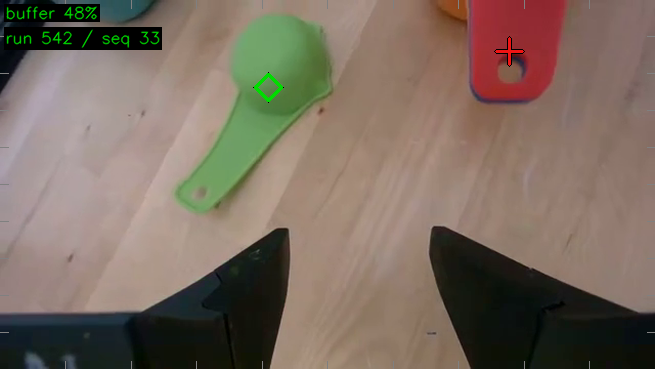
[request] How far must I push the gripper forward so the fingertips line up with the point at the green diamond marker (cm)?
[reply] Approx. 10.0 centimeters.
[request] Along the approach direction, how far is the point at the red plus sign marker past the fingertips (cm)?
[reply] Approx. 4.0 centimeters.
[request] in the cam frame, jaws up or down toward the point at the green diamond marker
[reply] Up.
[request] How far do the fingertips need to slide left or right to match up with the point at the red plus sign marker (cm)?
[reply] 5.8 centimeters right.
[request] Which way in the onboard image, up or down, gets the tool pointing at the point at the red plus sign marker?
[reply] Up.
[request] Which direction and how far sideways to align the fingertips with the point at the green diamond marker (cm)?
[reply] 4.5 centimeters left.
